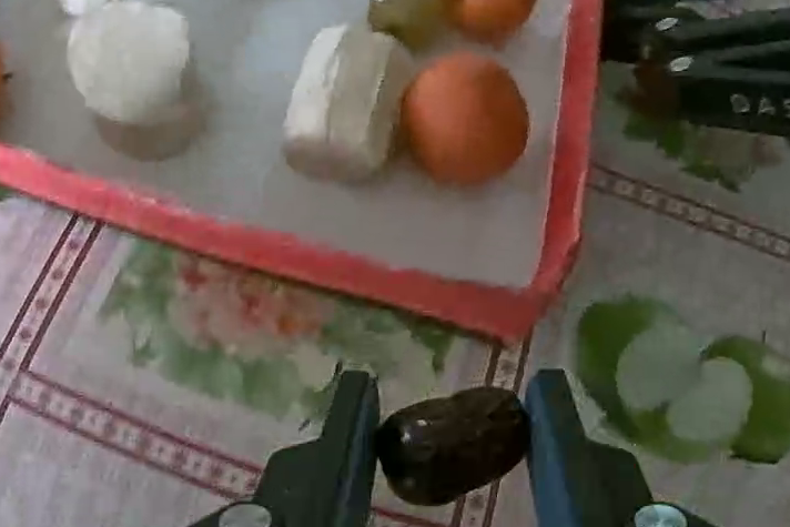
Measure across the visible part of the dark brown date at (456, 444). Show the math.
Actual size ≈ 1.8 cm
Edges: (433, 398), (477, 487)
Size in the image = √((477 − 433)² + (487 − 398)²) = 99 px
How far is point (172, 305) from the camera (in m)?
0.164
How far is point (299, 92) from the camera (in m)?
0.173
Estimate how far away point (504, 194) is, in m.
0.203
